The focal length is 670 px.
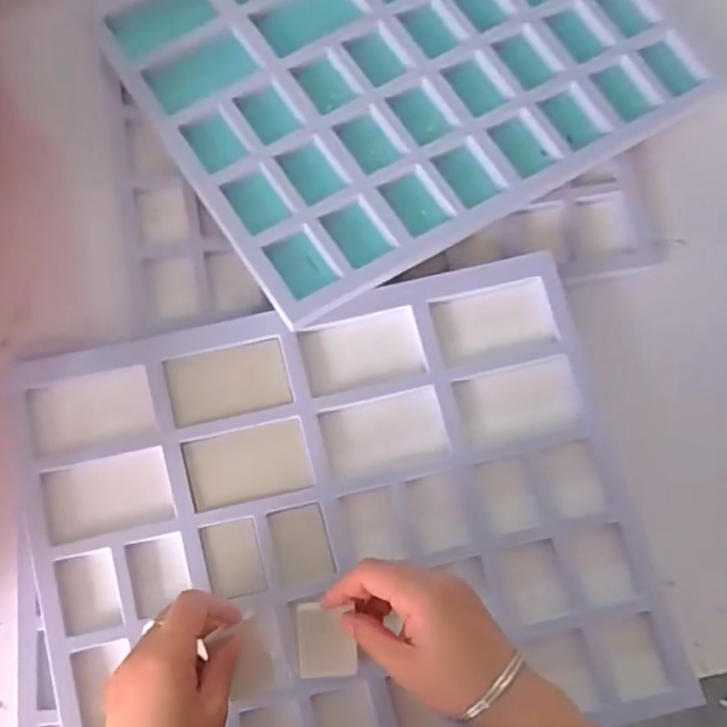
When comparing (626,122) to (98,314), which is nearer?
(98,314)

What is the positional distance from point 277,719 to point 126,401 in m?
0.25

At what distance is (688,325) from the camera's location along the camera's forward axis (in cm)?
58.9

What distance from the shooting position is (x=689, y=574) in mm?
511

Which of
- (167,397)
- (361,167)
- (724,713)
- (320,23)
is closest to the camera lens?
(167,397)

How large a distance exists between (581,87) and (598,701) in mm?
481

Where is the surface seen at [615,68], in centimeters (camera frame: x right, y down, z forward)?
(19.7, -22.6, 63.4)

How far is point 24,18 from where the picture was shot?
61.3cm

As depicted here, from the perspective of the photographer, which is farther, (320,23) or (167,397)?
(320,23)

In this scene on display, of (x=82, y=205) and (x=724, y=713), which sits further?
(x=724, y=713)

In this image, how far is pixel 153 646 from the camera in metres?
0.35

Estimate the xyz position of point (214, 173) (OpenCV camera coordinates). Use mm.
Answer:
(-120, -140, 552)

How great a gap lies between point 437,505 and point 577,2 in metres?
0.44

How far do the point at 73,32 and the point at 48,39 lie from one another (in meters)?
0.02

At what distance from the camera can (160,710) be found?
324mm

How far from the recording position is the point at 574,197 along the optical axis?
613mm

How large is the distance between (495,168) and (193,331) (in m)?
0.27

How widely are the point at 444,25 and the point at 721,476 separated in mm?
426

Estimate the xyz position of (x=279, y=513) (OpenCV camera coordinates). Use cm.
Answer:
(-6.2, 11.0, 46.6)

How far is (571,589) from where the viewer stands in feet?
1.54

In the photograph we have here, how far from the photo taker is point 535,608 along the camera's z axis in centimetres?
46.3

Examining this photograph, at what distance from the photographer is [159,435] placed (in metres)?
0.47

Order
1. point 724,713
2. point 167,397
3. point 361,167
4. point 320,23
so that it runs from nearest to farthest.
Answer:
point 167,397 → point 361,167 → point 320,23 → point 724,713
